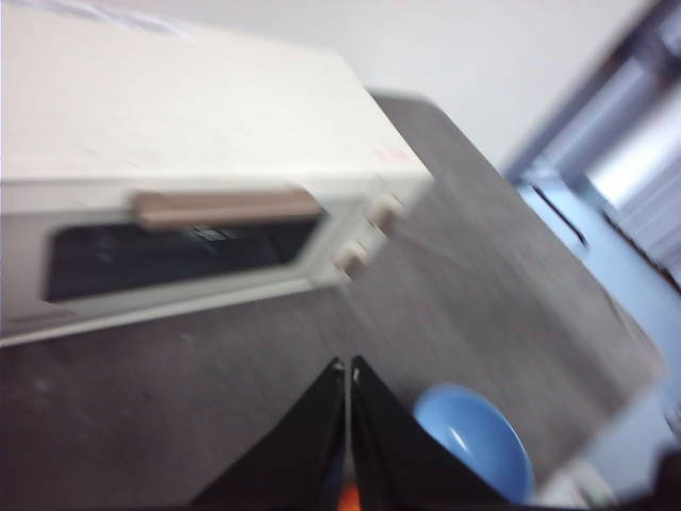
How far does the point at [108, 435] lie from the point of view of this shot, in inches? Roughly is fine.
15 in
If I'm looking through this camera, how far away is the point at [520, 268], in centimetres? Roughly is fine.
85 cm
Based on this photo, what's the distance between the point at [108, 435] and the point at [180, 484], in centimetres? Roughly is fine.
7 cm
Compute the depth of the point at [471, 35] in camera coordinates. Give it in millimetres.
1126 mm
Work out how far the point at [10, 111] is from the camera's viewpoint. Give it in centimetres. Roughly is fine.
28 cm
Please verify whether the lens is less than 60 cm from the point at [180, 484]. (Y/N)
Y
